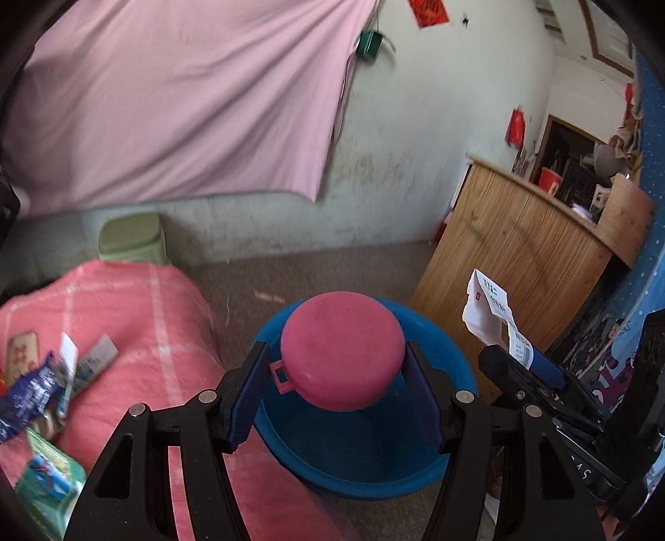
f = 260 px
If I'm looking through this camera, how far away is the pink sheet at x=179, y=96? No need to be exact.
54 cm
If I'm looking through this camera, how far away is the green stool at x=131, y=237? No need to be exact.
58 cm
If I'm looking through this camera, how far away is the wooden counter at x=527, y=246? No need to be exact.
42 cm
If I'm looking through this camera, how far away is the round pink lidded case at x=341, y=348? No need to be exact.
8 cm
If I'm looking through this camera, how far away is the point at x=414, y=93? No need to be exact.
101 cm
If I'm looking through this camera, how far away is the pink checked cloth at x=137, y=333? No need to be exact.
16 cm
